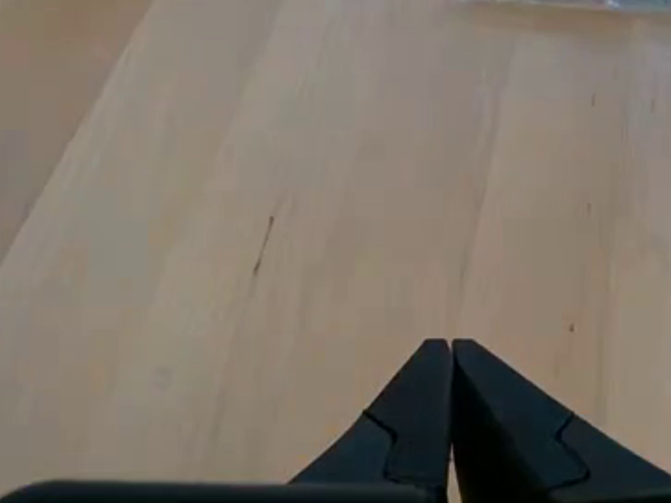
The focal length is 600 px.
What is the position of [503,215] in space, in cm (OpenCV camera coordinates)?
(5.8, -1.2, 20.1)

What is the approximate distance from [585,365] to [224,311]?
0.368ft

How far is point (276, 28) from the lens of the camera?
0.767ft

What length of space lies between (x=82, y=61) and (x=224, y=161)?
0.067 meters

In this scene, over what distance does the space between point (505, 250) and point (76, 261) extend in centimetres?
13.6

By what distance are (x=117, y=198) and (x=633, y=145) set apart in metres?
0.184

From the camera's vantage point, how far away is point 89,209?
0.199 meters

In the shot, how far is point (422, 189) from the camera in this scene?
20.5 cm

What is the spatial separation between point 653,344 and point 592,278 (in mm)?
28

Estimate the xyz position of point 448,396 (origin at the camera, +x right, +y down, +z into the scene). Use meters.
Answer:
(0.015, 0.020, 0.080)

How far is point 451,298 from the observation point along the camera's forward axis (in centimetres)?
18.8

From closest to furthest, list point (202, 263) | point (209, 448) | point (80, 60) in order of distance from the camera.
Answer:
point (209, 448), point (202, 263), point (80, 60)

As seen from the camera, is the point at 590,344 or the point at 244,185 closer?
the point at 590,344

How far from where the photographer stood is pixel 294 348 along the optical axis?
18.0 cm

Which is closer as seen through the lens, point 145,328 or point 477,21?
point 145,328

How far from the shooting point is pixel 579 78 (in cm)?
22.8

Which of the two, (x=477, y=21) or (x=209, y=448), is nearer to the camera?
(x=209, y=448)

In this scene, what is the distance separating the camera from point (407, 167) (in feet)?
0.684

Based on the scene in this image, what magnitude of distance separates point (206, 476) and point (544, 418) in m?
0.119

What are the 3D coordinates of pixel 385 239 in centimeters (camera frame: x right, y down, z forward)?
(1.7, -0.4, 19.6)

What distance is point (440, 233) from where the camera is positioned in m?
0.197

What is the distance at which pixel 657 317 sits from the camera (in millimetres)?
186

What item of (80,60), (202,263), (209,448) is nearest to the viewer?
(209,448)
